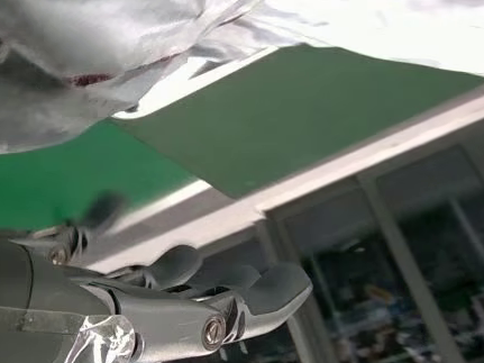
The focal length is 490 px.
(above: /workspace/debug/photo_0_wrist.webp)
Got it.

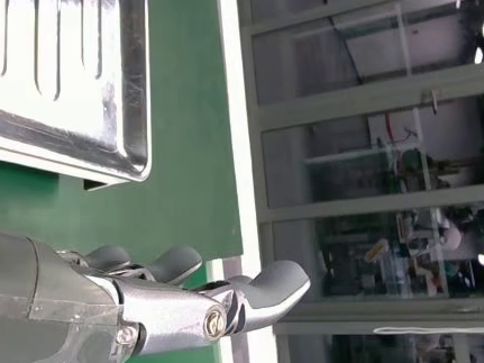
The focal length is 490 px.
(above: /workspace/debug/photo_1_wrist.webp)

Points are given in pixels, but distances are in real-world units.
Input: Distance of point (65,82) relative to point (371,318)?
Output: 2.76 m.
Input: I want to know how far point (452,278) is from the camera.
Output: 2.80 m.
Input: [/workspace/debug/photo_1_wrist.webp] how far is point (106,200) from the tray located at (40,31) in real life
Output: 0.22 m.
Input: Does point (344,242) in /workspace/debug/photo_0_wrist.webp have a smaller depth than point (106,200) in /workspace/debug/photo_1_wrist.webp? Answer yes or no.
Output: No.
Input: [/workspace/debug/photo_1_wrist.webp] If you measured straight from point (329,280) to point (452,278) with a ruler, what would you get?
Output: 0.64 m.
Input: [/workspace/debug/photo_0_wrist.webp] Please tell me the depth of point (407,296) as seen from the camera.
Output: 2.72 m.
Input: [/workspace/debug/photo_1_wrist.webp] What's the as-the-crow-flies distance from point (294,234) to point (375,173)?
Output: 0.60 m.
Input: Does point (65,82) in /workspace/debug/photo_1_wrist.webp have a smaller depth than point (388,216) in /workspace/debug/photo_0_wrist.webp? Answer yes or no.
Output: Yes.
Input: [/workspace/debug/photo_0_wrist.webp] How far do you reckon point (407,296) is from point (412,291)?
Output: 0.04 m.
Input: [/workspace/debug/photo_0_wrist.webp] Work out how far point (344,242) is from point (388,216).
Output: 0.29 m.
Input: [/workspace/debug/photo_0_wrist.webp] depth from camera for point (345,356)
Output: 2.74 m.
